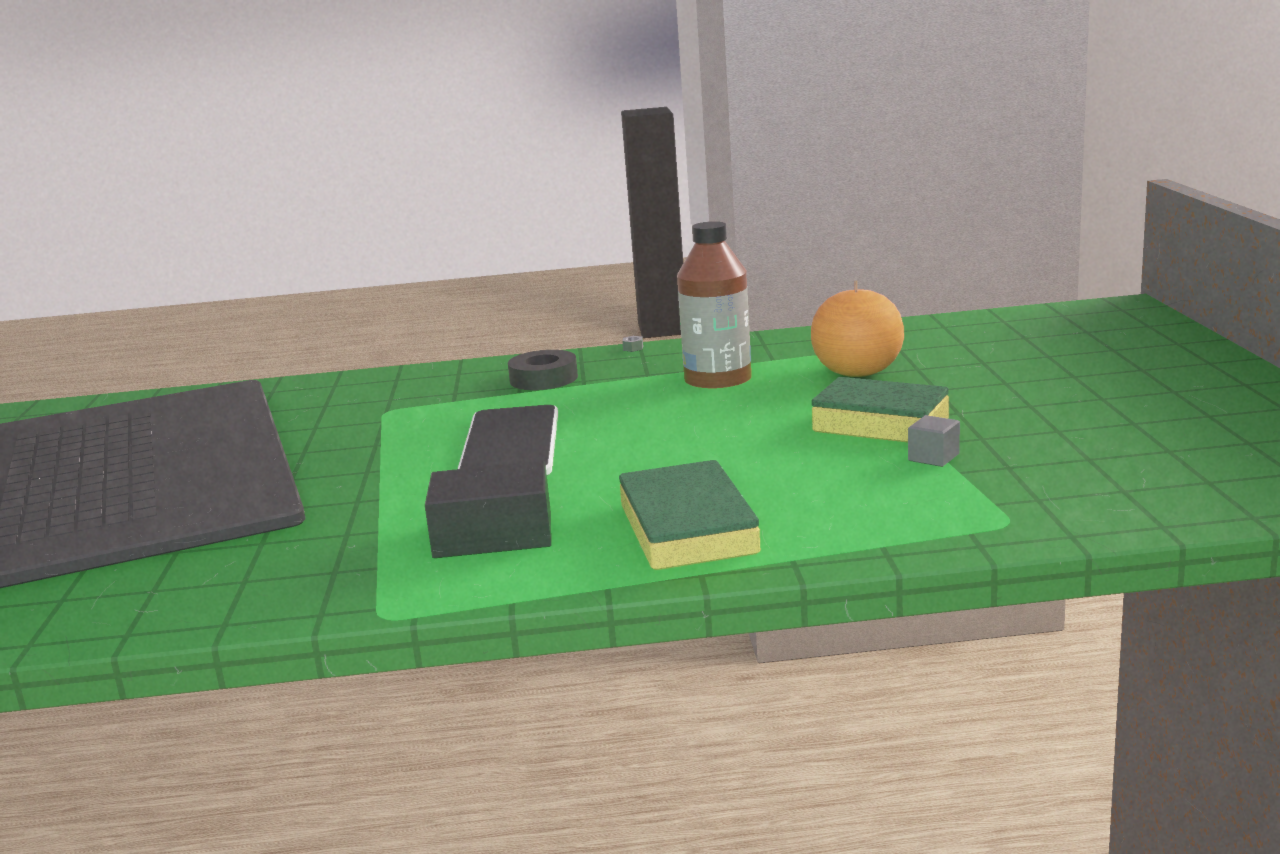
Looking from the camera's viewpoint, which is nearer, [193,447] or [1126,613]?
[193,447]

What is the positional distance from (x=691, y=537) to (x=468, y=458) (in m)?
0.26

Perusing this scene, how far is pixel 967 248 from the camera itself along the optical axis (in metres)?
2.20

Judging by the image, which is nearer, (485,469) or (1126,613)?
(485,469)

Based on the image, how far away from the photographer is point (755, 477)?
96.2 cm

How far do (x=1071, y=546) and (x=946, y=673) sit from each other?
161.8 centimetres

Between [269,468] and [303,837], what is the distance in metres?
1.23

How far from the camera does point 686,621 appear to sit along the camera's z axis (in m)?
0.80

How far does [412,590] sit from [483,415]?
11.99 inches

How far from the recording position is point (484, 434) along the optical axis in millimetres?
1070

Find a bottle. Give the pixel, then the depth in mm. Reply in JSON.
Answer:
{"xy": [714, 311], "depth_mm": 1135}

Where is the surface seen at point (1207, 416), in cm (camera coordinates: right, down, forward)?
(43.8, -0.8, 100.7)

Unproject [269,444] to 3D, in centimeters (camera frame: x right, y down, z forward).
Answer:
(-30.6, 1.4, 107.8)

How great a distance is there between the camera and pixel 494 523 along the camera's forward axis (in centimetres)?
86.7

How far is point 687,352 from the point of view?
1163mm

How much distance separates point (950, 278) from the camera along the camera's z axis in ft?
7.28

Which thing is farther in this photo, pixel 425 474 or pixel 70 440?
pixel 70 440

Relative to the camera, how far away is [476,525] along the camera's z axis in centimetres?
86.7

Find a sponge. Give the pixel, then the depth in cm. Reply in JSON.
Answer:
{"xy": [876, 407], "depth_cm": 100.5}
